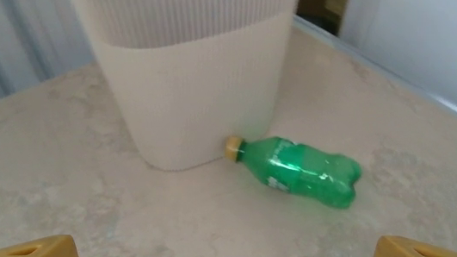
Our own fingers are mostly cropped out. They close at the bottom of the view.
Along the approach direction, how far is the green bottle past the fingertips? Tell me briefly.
About 25.8 cm, forward only.
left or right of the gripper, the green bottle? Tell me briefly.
I'm going with right.
